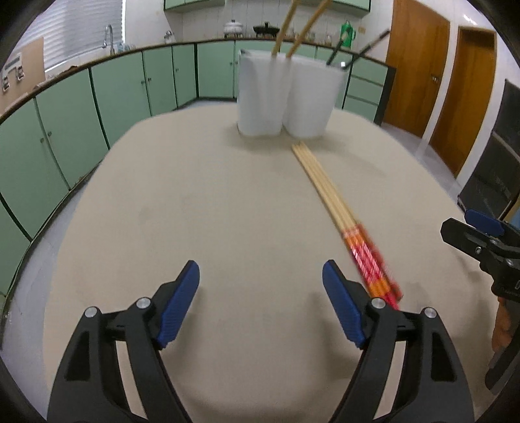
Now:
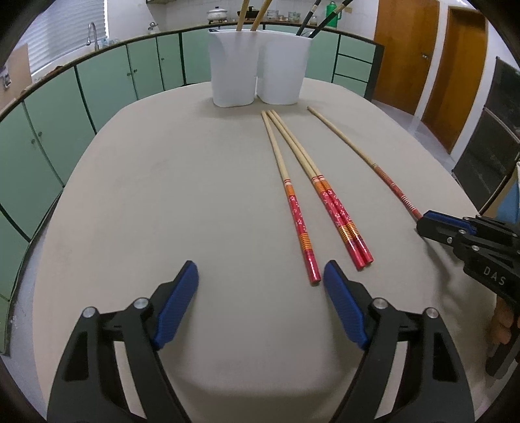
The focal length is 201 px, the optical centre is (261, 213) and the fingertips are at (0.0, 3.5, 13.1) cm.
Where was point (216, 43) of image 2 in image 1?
[250, 68]
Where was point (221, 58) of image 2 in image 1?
[253, 86]
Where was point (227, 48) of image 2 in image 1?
[261, 76]
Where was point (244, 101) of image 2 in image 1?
[271, 131]
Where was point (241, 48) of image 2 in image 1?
[274, 77]
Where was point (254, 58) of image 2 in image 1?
[287, 88]
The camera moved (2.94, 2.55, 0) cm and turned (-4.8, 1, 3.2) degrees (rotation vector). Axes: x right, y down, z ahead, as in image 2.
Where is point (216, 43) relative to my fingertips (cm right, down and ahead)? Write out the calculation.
Same point in image 1: (250, 68)
Lens distortion: too large to triangulate
Estimated depth: about 18.6 cm
Right of the camera: about -5.9 cm
Down from the camera: about -22.1 cm
Offset = (right, down, depth) - fingertips = (-5.9, -22.1, 18.6) - (0.0, 3.5, 13.1) = (-5.9, -25.6, 5.5) cm
Is that point where the fingertips would close? no
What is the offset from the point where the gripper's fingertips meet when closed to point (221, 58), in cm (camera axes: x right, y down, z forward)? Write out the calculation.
Same point in image 1: (253, 86)
Lens distortion: too large to triangulate
Estimated depth: about 20.7 cm
Right of the camera: about -5.4 cm
Down from the camera: about -20.8 cm
Offset = (right, down, depth) - fingertips = (-5.4, -20.8, 20.7) - (0.0, 3.5, 13.1) = (-5.4, -24.3, 7.6) cm
Is that point where the fingertips would close? no
